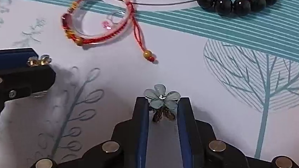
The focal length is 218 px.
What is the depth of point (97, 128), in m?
0.138
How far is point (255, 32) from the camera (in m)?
0.162
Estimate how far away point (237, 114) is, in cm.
13.2
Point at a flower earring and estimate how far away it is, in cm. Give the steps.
Pixel: (161, 97)
Edge pixels: (158, 83), (170, 120)
Size in the image = sqrt((170 - 158)^2 + (120 - 83)^2) = 39 px
Real size: about 2.4 cm
Distance = focal length * real size / size in the image = 218 * 2.4 / 39 = 13.4 cm
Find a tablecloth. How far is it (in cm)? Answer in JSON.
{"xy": [276, 36], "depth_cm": 15.8}
